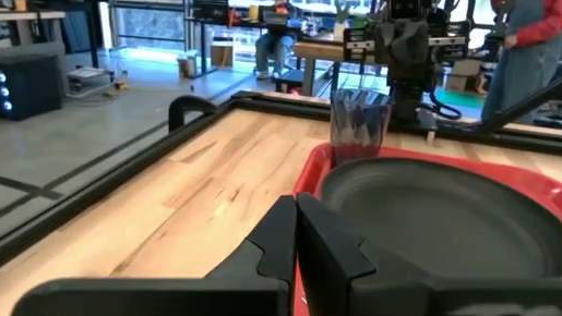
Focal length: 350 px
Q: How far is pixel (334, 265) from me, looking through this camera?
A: Roughly 0.068 meters.
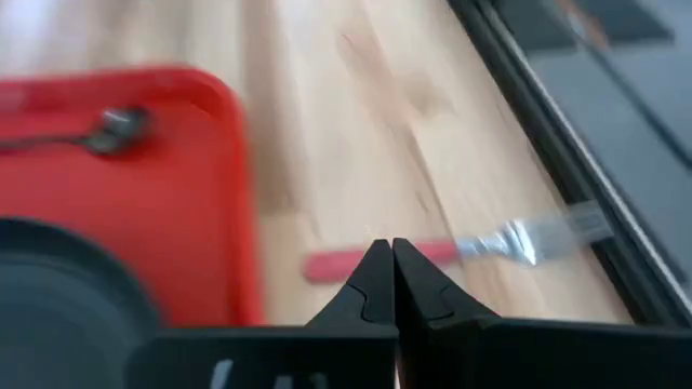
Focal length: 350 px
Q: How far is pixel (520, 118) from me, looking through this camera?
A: Roughly 0.294 meters.
